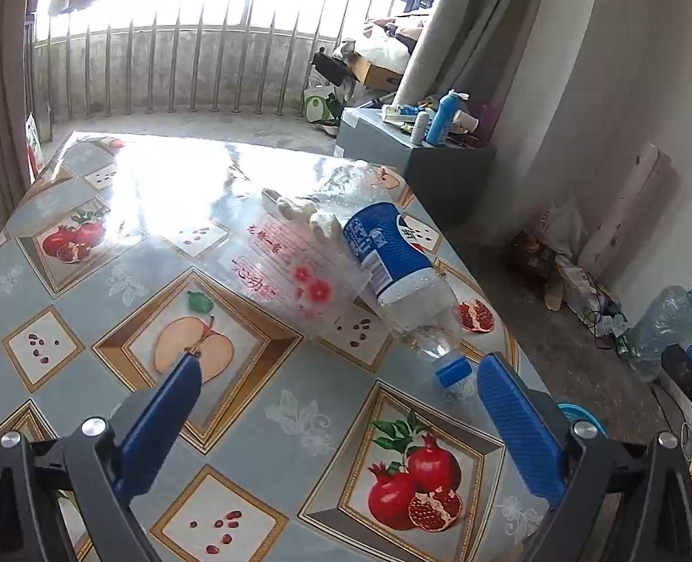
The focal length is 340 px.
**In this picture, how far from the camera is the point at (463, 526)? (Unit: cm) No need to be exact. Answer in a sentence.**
The range from the camera to the point at (463, 526) is 20 cm.

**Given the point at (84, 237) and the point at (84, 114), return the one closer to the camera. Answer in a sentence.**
Of the point at (84, 237) and the point at (84, 114), the camera is closer to the point at (84, 237).

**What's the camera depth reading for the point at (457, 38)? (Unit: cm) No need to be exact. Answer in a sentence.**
The estimated depth of the point at (457, 38) from the camera is 110 cm.

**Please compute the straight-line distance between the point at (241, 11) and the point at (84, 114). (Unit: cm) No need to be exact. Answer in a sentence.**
The direct distance between the point at (241, 11) and the point at (84, 114) works out to 121 cm.

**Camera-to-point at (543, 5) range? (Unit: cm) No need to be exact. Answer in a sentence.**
The distance from the camera to the point at (543, 5) is 90 cm.

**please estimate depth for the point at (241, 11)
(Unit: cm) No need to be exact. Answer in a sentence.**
From the viewpoint of this photo, the point at (241, 11) is 151 cm away.

